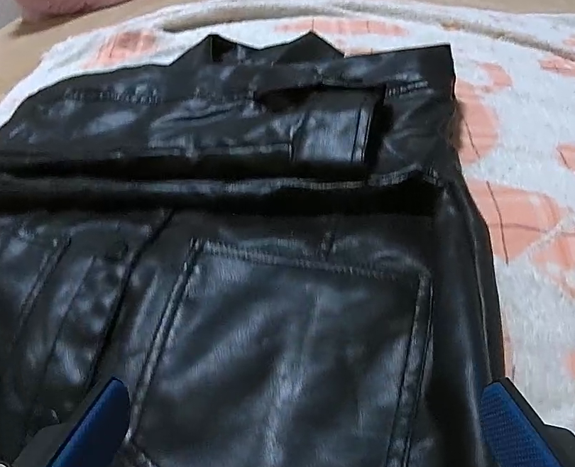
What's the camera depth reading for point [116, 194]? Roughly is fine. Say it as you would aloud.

twenty-nine centimetres

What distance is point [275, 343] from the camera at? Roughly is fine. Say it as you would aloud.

twenty centimetres

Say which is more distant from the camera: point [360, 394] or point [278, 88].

point [278, 88]

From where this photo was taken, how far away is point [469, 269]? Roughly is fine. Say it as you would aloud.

twenty centimetres

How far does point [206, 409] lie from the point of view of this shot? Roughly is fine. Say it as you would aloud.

nineteen centimetres

